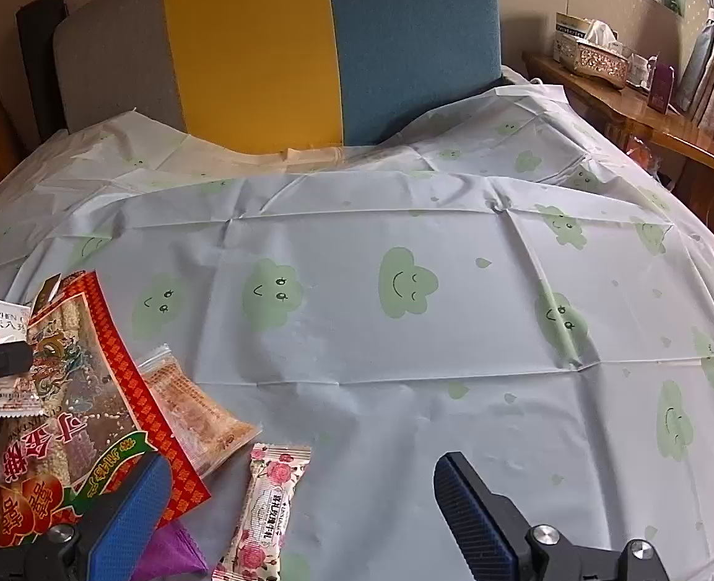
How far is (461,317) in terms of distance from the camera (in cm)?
25.8

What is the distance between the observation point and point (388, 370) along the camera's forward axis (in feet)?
0.754

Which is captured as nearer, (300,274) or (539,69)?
(300,274)

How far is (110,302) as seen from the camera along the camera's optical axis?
268 millimetres

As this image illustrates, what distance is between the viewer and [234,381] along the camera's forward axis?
222 millimetres

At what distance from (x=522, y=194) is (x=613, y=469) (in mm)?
274

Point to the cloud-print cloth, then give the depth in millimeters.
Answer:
(434,381), 225 millimeters

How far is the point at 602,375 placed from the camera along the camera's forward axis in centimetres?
22.3

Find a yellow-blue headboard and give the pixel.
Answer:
(328, 39)

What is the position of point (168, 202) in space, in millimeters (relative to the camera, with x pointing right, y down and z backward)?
(-195, -99, -361)

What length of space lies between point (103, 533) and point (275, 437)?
0.145 metres

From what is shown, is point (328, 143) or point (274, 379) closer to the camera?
point (274, 379)

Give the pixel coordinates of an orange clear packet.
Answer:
(192,411)

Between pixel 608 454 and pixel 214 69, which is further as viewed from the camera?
pixel 214 69

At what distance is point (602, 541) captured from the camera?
149 millimetres

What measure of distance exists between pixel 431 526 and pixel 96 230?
405 mm

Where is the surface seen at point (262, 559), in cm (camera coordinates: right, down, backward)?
(-4.2, 12.6, -14.3)

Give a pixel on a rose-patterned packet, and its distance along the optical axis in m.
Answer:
(261,513), 0.157 m

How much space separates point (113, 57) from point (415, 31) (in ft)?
2.315

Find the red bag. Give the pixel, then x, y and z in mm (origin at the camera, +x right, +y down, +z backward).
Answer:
(82, 404), at (-145, 56, -156)

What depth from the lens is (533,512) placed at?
16.6cm

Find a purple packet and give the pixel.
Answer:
(167, 557)

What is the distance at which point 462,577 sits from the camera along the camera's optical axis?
0.144 meters
